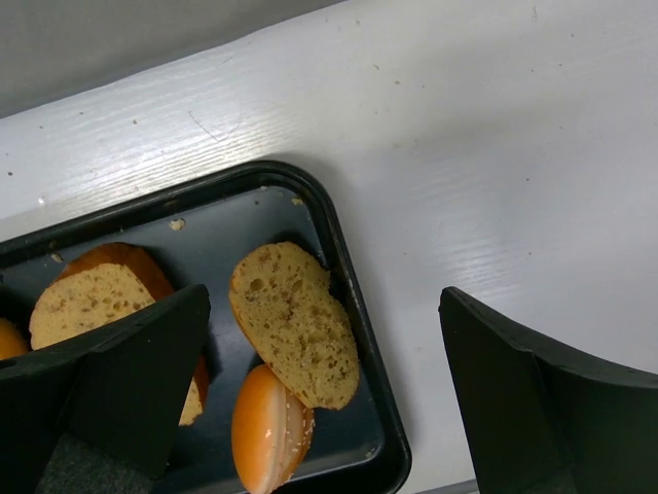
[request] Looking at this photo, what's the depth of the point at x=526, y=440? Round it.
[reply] Roughly 0.08 m.
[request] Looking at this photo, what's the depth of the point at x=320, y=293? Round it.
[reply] Roughly 0.24 m.
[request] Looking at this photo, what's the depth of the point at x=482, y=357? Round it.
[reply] Roughly 0.11 m.
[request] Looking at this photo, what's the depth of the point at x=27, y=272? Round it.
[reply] Roughly 0.24 m.
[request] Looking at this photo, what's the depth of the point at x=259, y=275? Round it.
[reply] Roughly 0.21 m.
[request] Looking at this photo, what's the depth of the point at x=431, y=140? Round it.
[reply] Roughly 0.23 m.
